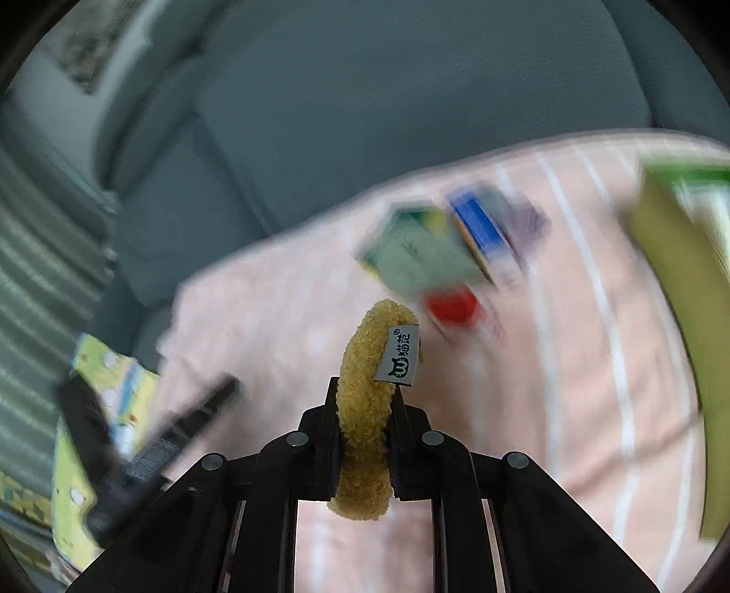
How far is the cookie plush @ (365, 410) from me, looking through this camera? 0.086 m
Checking: how far is the striped sheet @ (570, 410) from my camera right now? 0.142 m
I want to know how far pixel (292, 486) is from the camera. 0.058 m
which is deeper pixel (428, 374) or pixel (400, 525) Pixel (428, 374)
Which of pixel (265, 324) and pixel (399, 107) is at the front, depth-wise? Pixel (399, 107)
